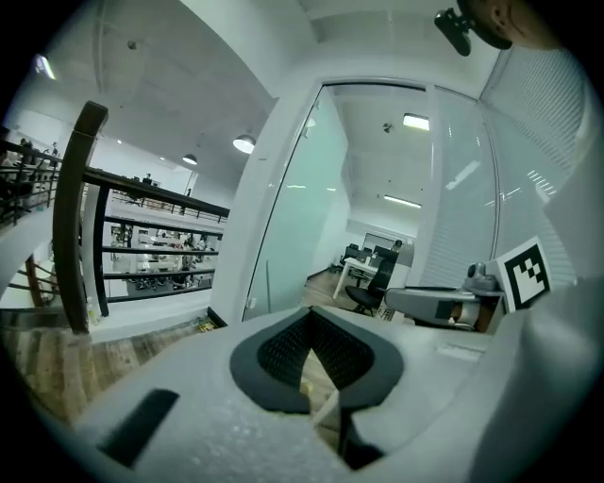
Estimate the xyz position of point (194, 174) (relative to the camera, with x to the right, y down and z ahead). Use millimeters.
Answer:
(-4427, -2561, 4587)

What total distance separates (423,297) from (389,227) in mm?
5300

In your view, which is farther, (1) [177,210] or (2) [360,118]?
(1) [177,210]

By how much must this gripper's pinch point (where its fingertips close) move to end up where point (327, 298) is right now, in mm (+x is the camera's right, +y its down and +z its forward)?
(394, 1063, 2406)

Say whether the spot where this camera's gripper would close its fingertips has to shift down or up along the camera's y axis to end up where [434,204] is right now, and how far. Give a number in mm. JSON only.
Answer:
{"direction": "up", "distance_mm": 221}

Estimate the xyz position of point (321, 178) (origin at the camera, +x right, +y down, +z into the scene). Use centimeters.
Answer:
(16.5, -62.0, 140.0)

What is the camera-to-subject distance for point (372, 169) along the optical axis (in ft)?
12.26

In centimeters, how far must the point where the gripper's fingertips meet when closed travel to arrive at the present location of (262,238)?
90.2

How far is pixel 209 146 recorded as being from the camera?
4.10 m

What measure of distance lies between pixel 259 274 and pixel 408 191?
4.90 meters

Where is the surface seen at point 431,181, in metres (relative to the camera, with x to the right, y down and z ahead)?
(0.636, -0.288, 0.548)

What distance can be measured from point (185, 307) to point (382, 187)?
549.3cm

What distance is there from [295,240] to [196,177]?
5914 millimetres

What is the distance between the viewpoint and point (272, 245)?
104.4cm

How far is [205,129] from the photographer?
327.1 cm

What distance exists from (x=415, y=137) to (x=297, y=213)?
302.0 cm

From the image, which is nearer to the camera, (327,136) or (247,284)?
(247,284)

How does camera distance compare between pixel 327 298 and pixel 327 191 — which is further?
pixel 327 298

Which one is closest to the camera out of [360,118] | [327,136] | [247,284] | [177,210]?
[247,284]

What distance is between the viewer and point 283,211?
1049 millimetres

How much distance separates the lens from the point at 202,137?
361.4 centimetres

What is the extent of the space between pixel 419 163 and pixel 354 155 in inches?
67.84

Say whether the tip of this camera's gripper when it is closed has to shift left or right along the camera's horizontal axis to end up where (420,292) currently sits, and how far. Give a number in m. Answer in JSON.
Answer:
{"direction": "right", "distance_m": 0.116}

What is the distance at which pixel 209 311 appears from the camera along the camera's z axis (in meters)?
1.06

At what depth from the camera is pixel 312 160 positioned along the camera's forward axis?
117.2 cm

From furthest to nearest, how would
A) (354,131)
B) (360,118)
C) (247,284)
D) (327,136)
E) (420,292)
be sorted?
(354,131)
(360,118)
(327,136)
(247,284)
(420,292)

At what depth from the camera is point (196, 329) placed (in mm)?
885
